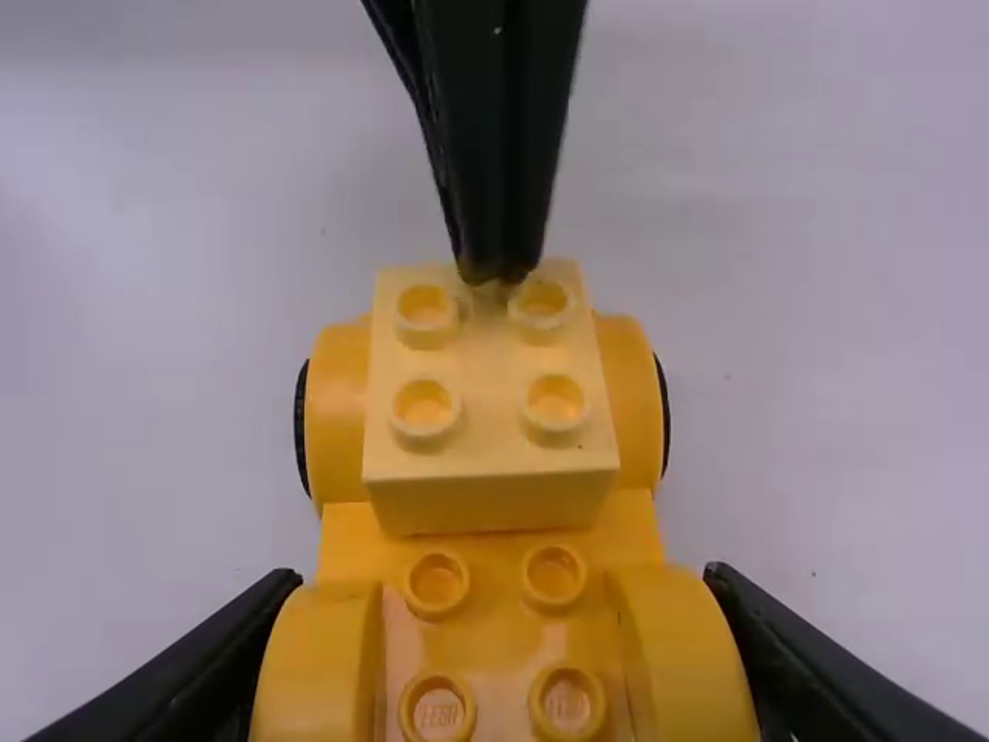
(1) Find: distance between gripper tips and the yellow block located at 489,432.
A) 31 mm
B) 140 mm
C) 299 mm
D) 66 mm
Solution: A
